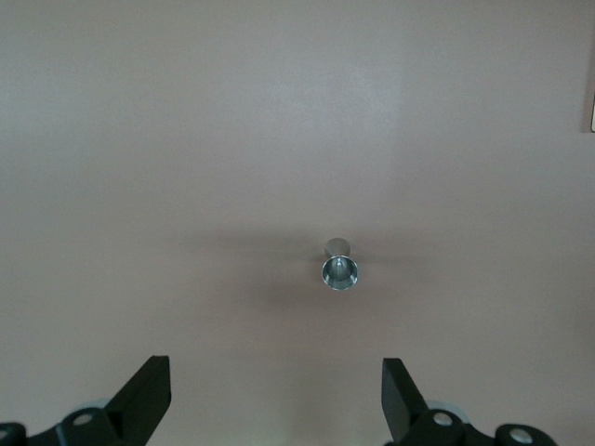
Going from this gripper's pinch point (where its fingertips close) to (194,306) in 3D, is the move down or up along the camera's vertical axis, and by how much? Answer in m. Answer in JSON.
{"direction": "down", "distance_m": 0.074}

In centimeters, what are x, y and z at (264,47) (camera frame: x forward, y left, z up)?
(52.6, 5.3, 26.3)

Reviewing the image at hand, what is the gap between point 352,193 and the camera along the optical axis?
56.4 centimetres

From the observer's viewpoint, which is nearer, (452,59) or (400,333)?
(452,59)

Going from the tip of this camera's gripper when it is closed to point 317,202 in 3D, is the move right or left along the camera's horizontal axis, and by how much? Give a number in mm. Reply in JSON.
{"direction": "right", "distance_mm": 37}

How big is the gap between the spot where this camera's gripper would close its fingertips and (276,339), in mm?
478

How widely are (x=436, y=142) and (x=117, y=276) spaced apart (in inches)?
22.24

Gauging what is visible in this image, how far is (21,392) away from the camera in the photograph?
67.3 centimetres

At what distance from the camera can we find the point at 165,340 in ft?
2.080

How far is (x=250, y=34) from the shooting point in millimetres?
523

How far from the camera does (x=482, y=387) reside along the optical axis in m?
0.620

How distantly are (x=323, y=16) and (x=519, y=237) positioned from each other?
0.449m

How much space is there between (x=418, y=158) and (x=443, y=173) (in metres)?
0.045

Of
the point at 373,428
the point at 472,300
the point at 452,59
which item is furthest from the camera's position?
the point at 373,428

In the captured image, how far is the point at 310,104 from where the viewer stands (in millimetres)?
539

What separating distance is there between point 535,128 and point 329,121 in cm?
30.5

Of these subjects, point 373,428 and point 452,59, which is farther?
point 373,428

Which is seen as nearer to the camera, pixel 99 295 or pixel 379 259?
pixel 379 259

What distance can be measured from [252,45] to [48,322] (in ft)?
1.940

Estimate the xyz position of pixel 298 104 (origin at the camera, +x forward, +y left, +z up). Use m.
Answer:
(0.540, 0.003, 0.184)

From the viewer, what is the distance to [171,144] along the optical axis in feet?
1.847

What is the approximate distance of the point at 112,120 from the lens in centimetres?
56.0

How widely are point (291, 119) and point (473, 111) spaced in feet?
0.886

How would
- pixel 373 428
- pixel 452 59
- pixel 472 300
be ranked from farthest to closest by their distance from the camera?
pixel 373 428 → pixel 472 300 → pixel 452 59

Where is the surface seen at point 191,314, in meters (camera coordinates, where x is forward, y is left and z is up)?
(0.621, 0.188, -0.152)

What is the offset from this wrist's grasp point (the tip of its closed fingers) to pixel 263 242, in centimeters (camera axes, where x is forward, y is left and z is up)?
(42.3, 5.0, 3.6)

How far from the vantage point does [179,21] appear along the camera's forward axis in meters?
0.525
